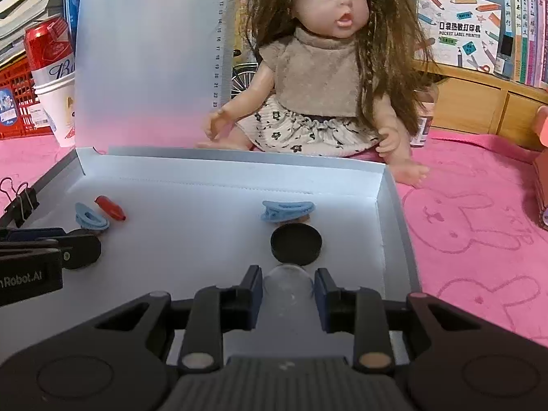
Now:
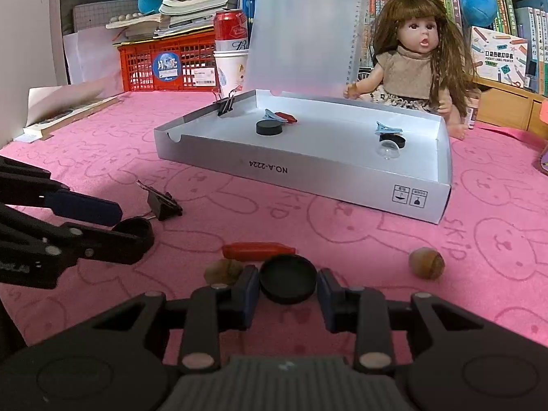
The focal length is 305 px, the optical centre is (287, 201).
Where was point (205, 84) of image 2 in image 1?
[44, 124]
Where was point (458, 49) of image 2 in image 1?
[403, 26]
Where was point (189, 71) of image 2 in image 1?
[26, 110]
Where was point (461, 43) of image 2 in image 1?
[407, 13]
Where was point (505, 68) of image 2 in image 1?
[469, 47]
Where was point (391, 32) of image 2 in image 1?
[281, 6]
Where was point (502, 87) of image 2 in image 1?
[464, 74]
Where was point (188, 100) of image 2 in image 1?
[20, 162]
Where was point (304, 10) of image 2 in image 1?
out of view
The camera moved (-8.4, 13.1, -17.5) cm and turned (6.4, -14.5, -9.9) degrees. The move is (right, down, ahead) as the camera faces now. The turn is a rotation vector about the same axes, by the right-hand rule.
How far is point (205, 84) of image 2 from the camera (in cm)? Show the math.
Same point in image 1: (44, 124)
Lens distortion: too large to triangulate
Depth ≈ 65.2 cm
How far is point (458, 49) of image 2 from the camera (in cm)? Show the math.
Same point in image 1: (403, 26)
Lens distortion: too large to triangulate
Depth ≈ 39.0 cm
